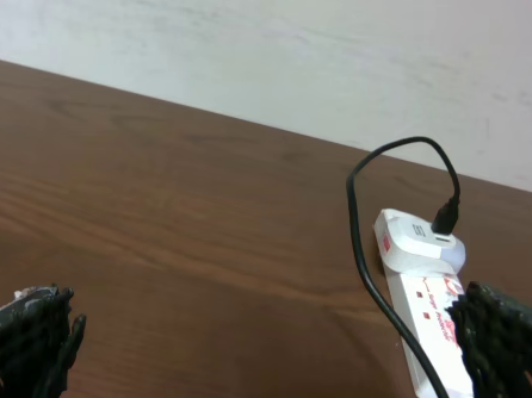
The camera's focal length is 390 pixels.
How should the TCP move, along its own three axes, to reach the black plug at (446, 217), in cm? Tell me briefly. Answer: Move 16.3 centimetres right, 9.5 centimetres down and 21.9 centimetres forward.
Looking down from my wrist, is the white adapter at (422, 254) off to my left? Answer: No.
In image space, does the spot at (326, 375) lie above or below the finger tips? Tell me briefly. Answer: In the image, the spot at (326, 375) is below the finger tips.
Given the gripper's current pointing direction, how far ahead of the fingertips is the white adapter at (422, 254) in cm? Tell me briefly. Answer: 19.9 centimetres more.
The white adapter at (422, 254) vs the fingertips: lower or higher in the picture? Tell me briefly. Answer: The white adapter at (422, 254) is higher in the picture.
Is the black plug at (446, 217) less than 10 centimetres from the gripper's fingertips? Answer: No.
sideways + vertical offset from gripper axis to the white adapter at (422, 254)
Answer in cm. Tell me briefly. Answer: The gripper should go 13.9 centimetres right and 11.9 centimetres down.
